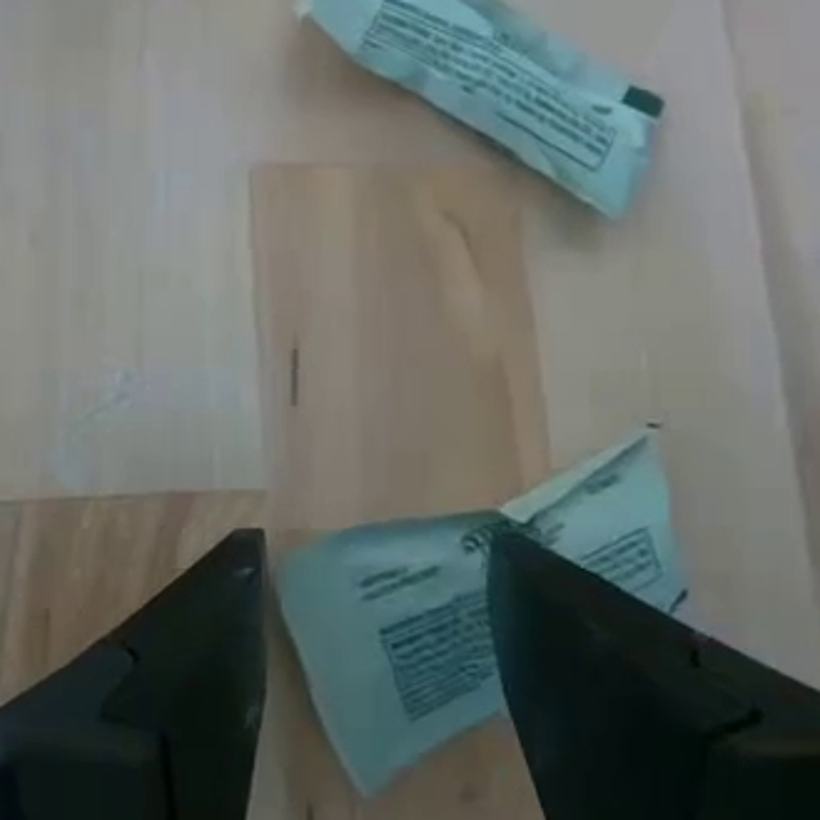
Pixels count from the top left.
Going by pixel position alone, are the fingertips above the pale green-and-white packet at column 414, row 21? No.
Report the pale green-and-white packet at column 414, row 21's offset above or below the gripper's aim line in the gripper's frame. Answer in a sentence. Relative to where the jaws point in the wrist view, the pale green-and-white packet at column 414, row 21 is 0.072 m up.
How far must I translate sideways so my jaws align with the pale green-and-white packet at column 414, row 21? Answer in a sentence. The TCP must translate sideways to align with the pale green-and-white packet at column 414, row 21, by 0.006 m right.
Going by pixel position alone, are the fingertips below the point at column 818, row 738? No.
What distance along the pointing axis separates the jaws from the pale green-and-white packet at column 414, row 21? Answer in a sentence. Along the tool axis, the pale green-and-white packet at column 414, row 21 sits beyond the tool tip by 0.041 m.
